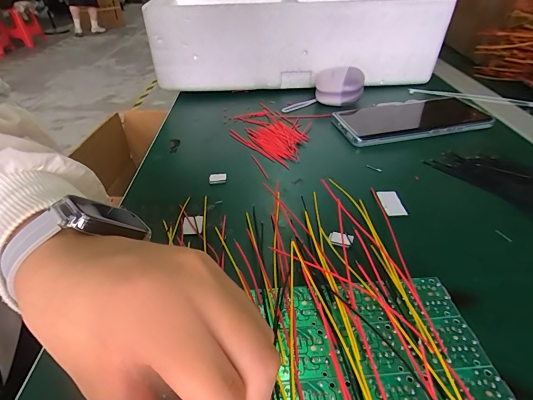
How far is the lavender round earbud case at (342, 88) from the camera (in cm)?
40.5
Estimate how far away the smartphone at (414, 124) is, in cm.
35.6
